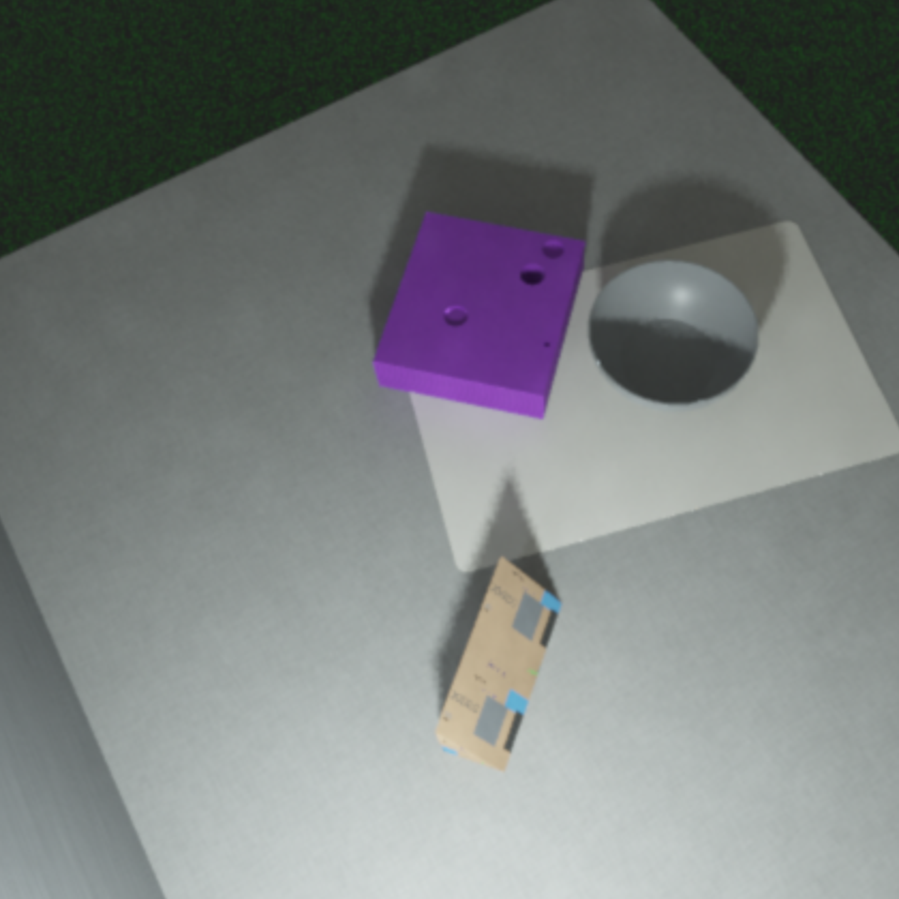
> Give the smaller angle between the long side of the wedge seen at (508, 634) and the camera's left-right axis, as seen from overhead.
69 degrees.
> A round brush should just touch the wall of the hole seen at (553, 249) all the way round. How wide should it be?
2.1 centimetres.
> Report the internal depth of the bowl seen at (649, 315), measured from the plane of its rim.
5.0 centimetres.
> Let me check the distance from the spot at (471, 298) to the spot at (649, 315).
17.1 centimetres.
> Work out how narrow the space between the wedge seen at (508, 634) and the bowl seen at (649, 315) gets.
18.4 centimetres.
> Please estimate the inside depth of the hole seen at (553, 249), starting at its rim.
0.6 centimetres.
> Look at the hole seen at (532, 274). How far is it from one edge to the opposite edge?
2.4 centimetres.
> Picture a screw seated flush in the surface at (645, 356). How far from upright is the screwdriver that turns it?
0 degrees.
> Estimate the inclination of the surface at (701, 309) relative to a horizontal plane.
47 degrees.
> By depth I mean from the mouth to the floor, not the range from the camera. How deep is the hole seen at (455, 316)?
0.4 centimetres.
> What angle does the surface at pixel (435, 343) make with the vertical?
90 degrees.
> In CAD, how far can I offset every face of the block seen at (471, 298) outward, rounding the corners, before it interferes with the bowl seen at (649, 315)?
2.3 centimetres.
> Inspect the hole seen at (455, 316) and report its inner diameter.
2.2 centimetres.
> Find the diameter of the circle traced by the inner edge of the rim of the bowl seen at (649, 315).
15.0 centimetres.
